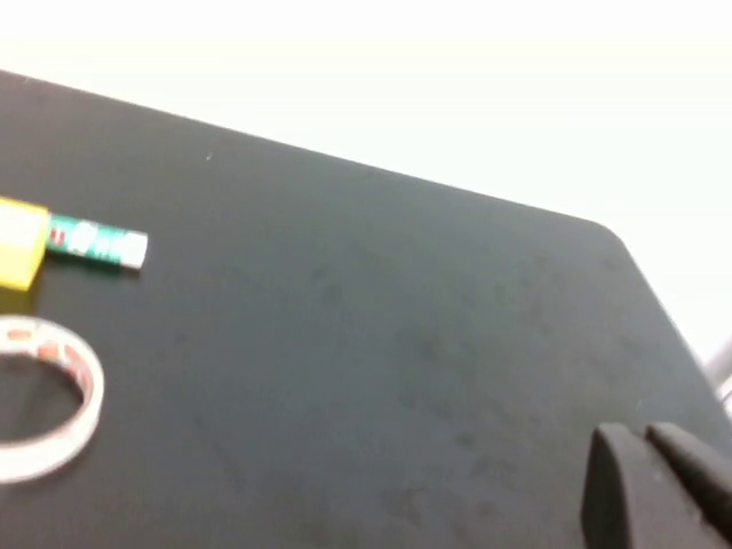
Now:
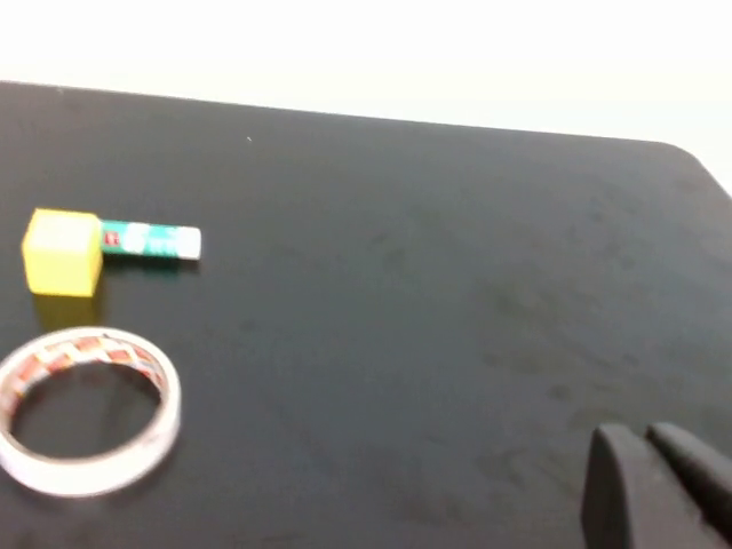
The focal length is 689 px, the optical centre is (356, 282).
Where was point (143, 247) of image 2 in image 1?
[87, 248]
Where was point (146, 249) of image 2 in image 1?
[90, 251]
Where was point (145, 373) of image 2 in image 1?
[71, 371]
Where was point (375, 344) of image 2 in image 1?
[301, 372]
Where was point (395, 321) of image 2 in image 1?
[323, 353]
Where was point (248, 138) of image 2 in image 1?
[208, 157]
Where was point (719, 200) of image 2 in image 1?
[638, 283]
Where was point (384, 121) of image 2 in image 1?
[342, 162]
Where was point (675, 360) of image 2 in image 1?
[575, 424]
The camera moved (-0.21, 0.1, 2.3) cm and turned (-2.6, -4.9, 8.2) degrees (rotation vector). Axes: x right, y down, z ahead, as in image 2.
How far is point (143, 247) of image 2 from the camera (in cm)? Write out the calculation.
In image 1: (87, 248)
Lens distortion: small
Without the rotation = (87, 248) rotated by (2.6, 4.9, -8.2) degrees = (148, 252)
Disparity in x = 148 - 143 = 5 px, too small to triangulate
Depth: about 46.6 cm
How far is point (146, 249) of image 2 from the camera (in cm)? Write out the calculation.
In image 1: (90, 251)
Lens distortion: small
Without the rotation = (90, 251) rotated by (2.6, 4.9, -8.2) degrees = (151, 254)
Disparity in x = 151 - 146 = 5 px, too small to triangulate
Depth: about 46.7 cm
